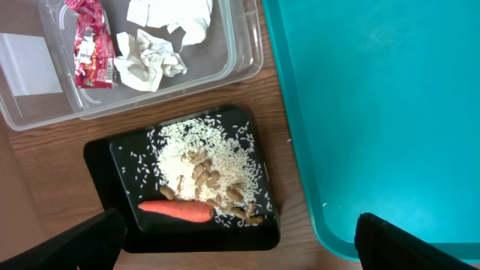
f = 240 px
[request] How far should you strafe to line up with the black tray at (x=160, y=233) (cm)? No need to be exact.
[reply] 13cm left
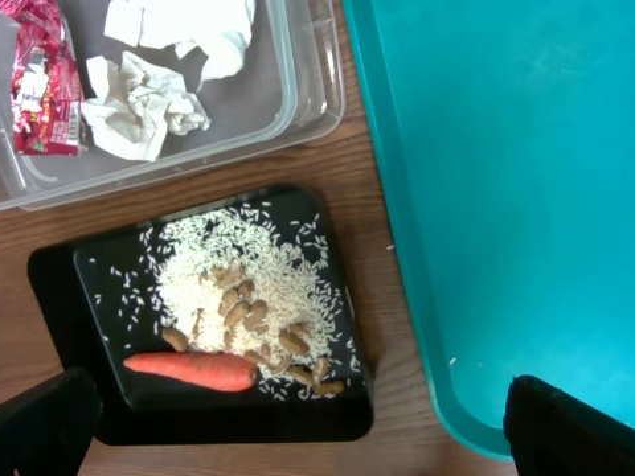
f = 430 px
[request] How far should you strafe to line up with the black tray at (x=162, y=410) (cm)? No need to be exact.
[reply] 13cm left
